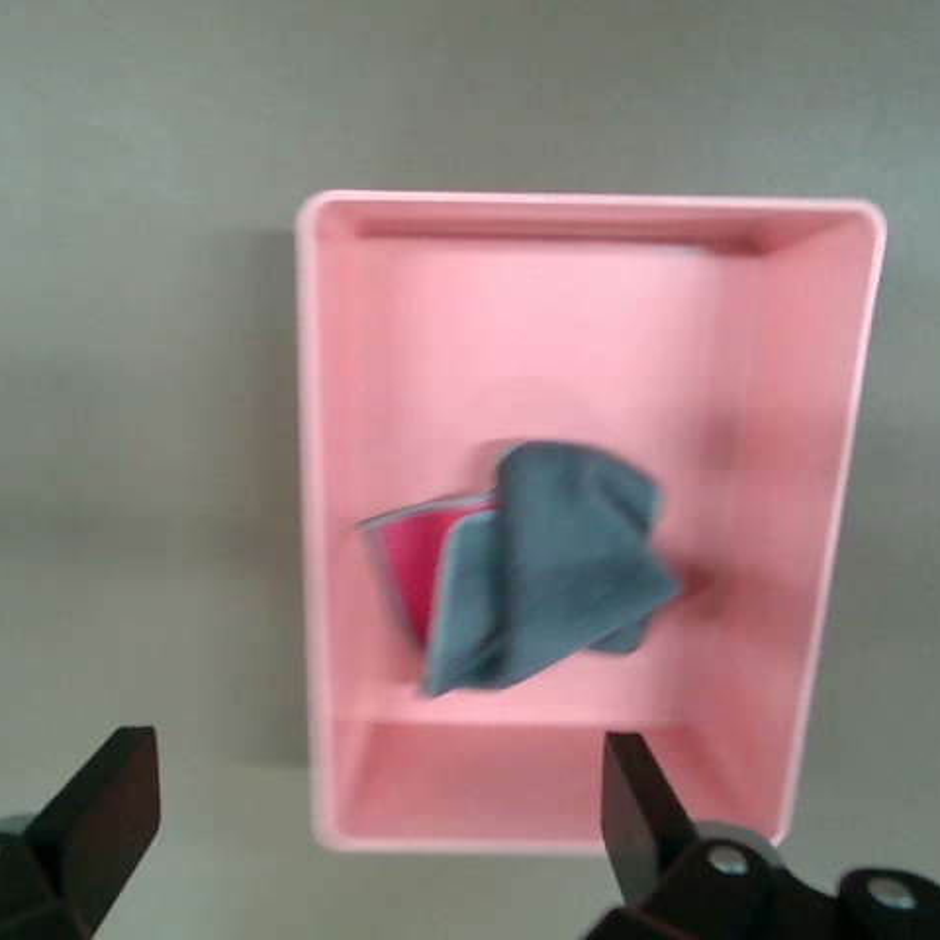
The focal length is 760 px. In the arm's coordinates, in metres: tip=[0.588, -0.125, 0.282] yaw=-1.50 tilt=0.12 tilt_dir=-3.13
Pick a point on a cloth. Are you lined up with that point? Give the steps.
Cloth: pixel (551, 564)
Where the gripper would land: (417, 458)
Offset right in the picture ≈ 0.073 m
Offset up in the picture ≈ -0.051 m
Picture right, in the arm's axes = (cos(yaw), sin(yaw)) = (cos(-1.50), sin(-1.50)) = (0.071, -0.997)
Picture up, in the arm's axes = (-sin(yaw), cos(yaw)) = (0.997, 0.071)
Move = offset right × picture right + offset up × picture up = 0.073 × (0.071, -0.997) + (-0.051) × (0.997, 0.071) = (-0.046, -0.076) m
Target = tip + move = (0.588, -0.125) + (-0.046, -0.076) = (0.542, -0.201) m
Distance to move = √((-0.046)² + (-0.076)²) = 0.089 m
Lined up (within 0.02 m)? 0.089 ≥ 0.02, so no
